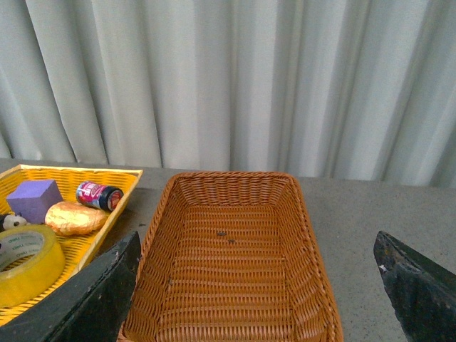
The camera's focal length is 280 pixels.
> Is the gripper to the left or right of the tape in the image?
Right.
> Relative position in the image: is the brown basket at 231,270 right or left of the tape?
Right.
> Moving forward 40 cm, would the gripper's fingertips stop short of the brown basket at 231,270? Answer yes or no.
No.
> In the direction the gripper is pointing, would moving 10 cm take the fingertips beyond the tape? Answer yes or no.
No.
